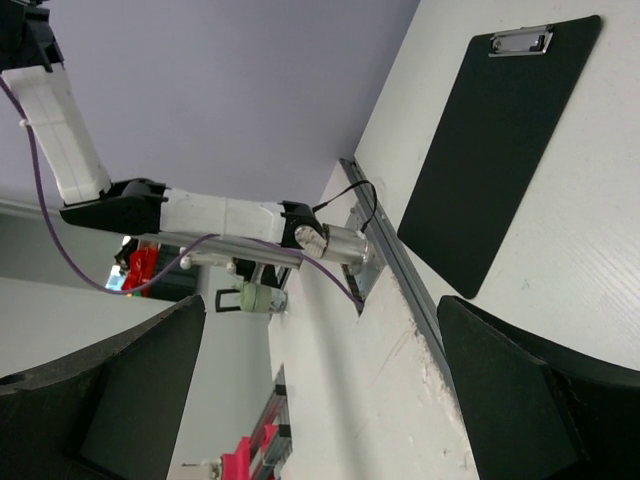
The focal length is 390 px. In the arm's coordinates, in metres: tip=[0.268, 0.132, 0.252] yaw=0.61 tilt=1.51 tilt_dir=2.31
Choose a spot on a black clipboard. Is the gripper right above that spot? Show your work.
Black clipboard: at (518, 75)
Spot straight below the gripper: right of the image
Error right in the image ≈ -0.029 m
Error up in the image ≈ 0.343 m
Image right, in the arm's axes = (cos(yaw), sin(yaw)) = (cos(0.61), sin(0.61)) = (0.820, 0.573)
Image up, in the arm's axes = (-sin(yaw), cos(yaw)) = (-0.573, 0.820)
Move = error right × image right + error up × image up = -0.029 × (0.820, 0.573) + 0.343 × (-0.573, 0.820) = (-0.220, 0.265) m
New position = tip + move = (0.268, 0.132) + (-0.220, 0.265) = (0.048, 0.397) m
Length of the move = √((-0.220)² + 0.265²) = 0.344 m
Lined up (within 0.02 m)? 0.344 ≥ 0.02, so no
